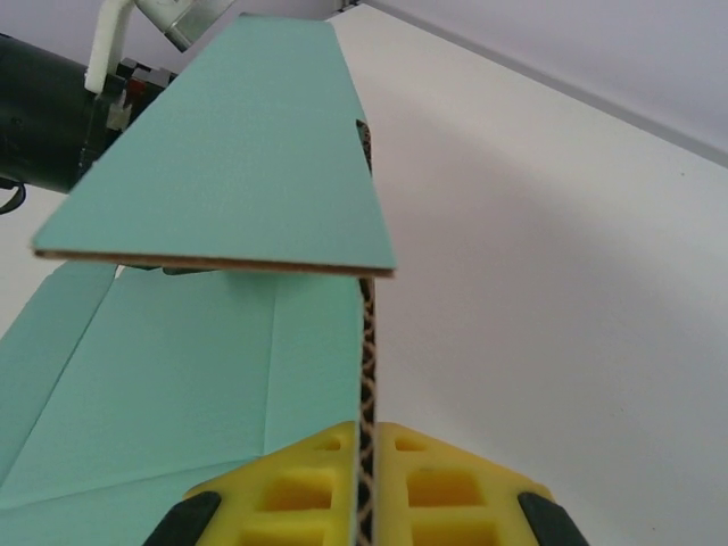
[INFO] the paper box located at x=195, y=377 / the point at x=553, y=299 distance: 27.9 cm.
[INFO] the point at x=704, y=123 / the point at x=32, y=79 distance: 54.8 cm.
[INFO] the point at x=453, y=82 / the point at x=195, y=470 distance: 48.8 cm.
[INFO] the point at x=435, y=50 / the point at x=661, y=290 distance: 41.8 cm.
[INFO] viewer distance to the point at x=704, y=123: 44.2 cm.
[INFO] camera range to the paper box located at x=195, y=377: 32.8 cm.
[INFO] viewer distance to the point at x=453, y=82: 53.6 cm.
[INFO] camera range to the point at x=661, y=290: 33.7 cm.
